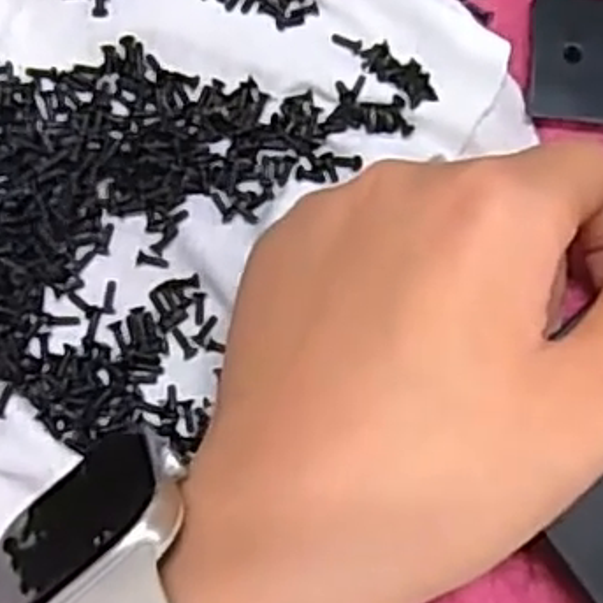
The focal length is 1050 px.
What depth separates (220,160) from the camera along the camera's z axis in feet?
0.866

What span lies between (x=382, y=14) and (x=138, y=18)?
65 millimetres

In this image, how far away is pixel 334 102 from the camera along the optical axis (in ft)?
0.879

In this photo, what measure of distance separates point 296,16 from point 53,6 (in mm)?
65

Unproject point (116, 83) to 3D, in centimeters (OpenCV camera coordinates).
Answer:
(-4.8, -5.7, 27.0)

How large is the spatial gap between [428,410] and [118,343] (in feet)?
0.323

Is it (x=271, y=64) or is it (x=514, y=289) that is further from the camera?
(x=271, y=64)

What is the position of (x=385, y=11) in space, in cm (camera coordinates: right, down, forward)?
(2.2, -7.7, 27.2)

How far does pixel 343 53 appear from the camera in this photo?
0.271 m

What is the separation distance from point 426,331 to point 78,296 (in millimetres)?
105

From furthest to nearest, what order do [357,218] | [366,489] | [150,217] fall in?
[150,217], [357,218], [366,489]

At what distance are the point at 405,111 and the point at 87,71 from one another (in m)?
0.084

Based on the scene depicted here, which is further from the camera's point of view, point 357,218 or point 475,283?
point 357,218

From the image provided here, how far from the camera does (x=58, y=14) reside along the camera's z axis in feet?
0.894

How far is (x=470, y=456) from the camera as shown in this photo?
0.605ft

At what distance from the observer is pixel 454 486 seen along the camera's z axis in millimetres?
184

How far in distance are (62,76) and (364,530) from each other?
0.492 feet

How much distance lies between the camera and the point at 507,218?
7.67 inches

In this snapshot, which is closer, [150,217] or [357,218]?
[357,218]

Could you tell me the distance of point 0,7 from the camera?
0.901ft

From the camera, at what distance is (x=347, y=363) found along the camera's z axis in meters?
0.192

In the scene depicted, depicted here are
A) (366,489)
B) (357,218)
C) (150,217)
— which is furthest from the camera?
(150,217)

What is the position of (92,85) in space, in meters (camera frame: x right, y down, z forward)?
(-0.054, -0.056, 0.269)
